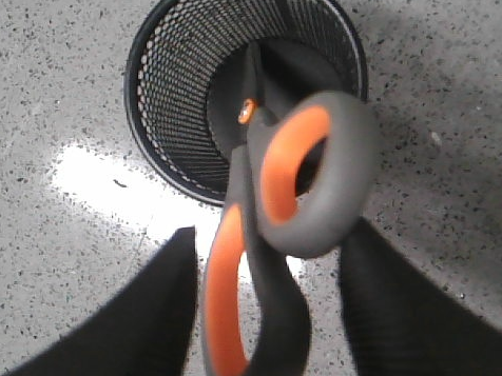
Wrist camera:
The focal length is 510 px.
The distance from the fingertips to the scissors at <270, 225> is 0.020m.
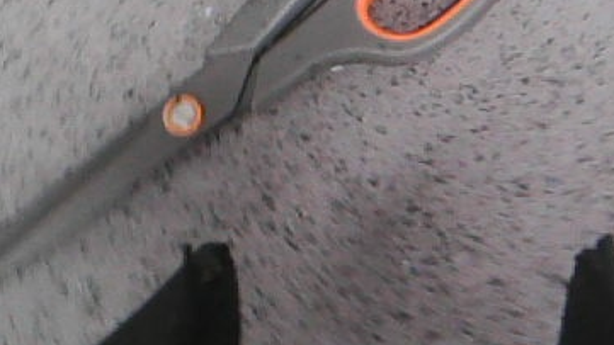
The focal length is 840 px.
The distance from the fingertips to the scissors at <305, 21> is 0.130m.
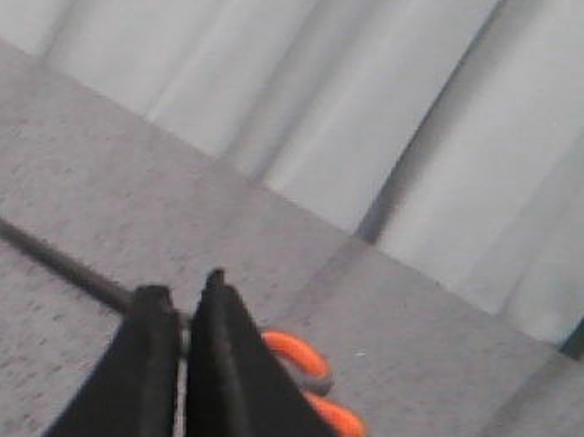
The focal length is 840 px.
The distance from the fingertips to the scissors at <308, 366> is 0.321m.
